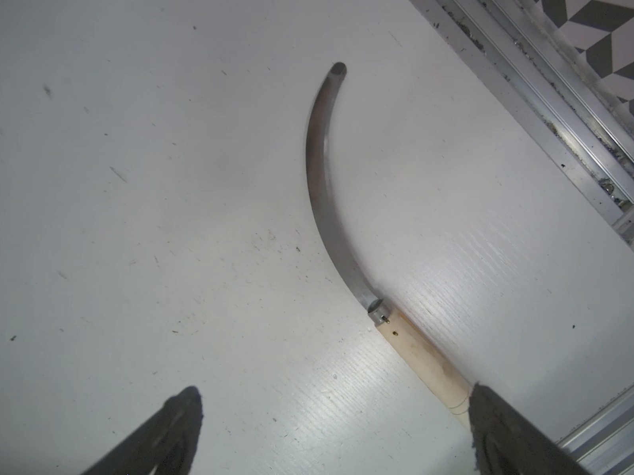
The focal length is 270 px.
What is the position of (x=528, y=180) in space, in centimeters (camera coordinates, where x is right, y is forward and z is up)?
(14.5, 18.6, 3.6)

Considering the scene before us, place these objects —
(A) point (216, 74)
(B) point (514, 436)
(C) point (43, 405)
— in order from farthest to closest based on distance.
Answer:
(C) point (43, 405) → (A) point (216, 74) → (B) point (514, 436)

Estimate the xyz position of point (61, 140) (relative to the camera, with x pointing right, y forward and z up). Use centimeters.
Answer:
(-18.8, 19.4, 6.7)

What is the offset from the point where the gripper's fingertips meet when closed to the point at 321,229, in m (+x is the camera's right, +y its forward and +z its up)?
(0.001, 0.097, 0.058)

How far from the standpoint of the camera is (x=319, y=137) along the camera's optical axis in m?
0.183

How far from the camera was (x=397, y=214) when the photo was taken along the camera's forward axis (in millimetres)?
191

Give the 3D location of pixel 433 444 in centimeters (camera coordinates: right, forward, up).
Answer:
(9.1, 20.8, -15.3)

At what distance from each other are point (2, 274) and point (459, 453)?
0.385 metres

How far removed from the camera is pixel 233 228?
0.654 feet

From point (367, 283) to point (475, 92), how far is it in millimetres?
141

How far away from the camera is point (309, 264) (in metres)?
0.200

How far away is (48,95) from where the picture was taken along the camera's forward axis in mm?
191

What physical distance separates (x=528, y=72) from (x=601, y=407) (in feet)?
0.762

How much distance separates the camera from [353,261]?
0.193 m

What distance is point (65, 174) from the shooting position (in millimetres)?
196

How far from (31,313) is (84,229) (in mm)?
85

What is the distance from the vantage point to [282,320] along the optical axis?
8.11 inches

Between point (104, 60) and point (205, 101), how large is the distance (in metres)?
0.076

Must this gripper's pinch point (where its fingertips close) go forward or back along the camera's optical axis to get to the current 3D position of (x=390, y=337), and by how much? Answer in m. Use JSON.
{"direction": "forward", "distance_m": 0.092}

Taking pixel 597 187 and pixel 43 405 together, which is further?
pixel 43 405

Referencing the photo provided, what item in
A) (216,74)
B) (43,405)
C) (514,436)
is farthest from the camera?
(43,405)

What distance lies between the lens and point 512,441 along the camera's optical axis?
69 mm

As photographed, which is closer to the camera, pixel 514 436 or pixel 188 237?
pixel 514 436

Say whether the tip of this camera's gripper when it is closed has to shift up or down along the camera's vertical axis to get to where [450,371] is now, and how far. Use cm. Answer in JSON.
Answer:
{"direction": "down", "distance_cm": 3.4}

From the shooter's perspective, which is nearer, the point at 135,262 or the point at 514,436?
the point at 514,436

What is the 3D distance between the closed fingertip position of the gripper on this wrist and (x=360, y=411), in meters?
0.143

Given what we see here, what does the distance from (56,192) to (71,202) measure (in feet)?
0.044
